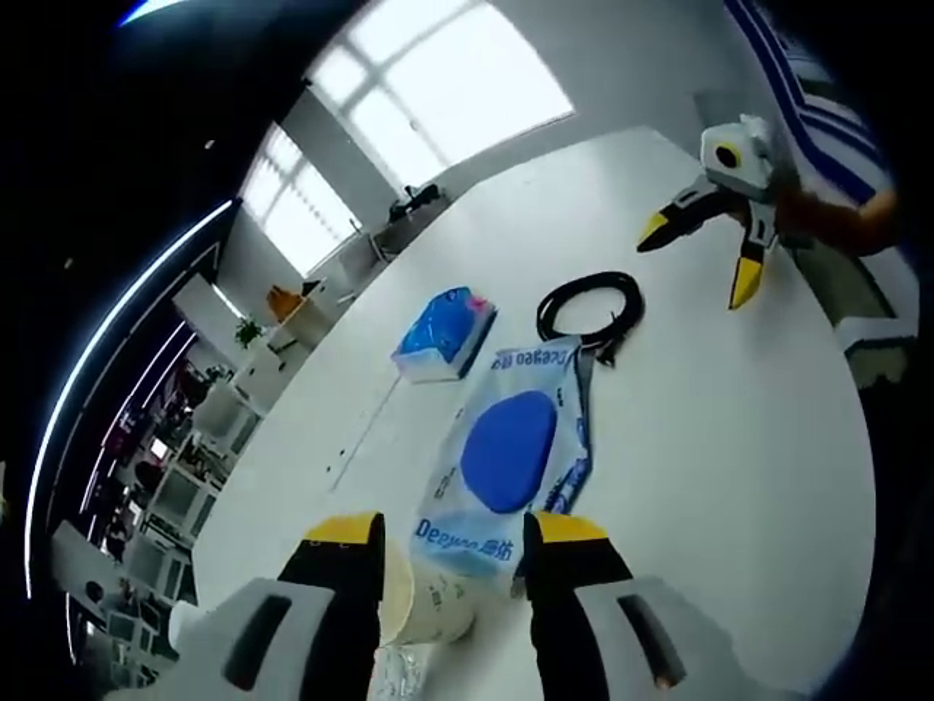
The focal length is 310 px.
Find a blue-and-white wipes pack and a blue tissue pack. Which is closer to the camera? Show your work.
Blue-and-white wipes pack: pixel (514, 456), depth ≈ 24.7 cm
Blue tissue pack: pixel (440, 346), depth ≈ 37.9 cm
Depths: 24.7 < 37.9
Closer: blue-and-white wipes pack
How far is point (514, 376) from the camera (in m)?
0.310
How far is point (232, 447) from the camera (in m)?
2.011
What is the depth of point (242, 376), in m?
2.493
